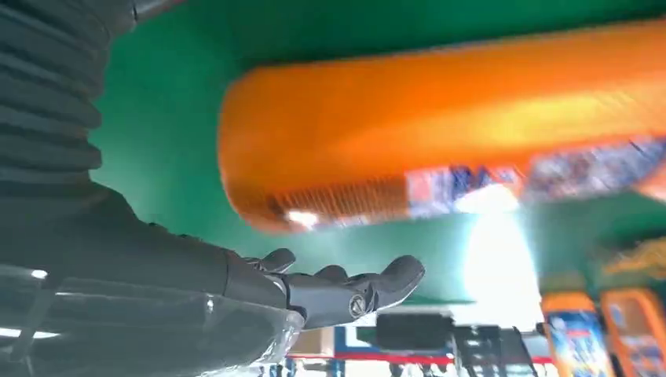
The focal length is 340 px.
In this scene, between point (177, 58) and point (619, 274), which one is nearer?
point (177, 58)

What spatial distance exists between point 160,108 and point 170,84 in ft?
0.09

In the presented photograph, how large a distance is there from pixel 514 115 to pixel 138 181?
30.6 centimetres

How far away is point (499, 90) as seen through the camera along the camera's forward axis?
15.2 cm

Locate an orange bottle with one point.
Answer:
(439,134)

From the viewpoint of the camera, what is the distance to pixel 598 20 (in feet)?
0.56

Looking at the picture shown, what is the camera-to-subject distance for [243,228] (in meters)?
0.41

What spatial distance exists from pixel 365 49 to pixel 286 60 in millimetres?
45

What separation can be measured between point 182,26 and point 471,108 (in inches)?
5.85

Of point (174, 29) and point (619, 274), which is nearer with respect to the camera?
point (174, 29)

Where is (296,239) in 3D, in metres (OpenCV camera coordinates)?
(-0.045, 0.060, 0.420)

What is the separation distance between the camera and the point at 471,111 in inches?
6.03

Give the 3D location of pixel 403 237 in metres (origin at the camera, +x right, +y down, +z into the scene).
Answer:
(0.083, 0.055, 0.399)

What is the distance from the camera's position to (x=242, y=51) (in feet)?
0.61

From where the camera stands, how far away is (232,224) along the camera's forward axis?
0.39m

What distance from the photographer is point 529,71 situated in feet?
0.50

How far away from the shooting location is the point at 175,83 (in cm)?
20.7

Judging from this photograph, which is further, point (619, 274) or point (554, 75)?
point (619, 274)
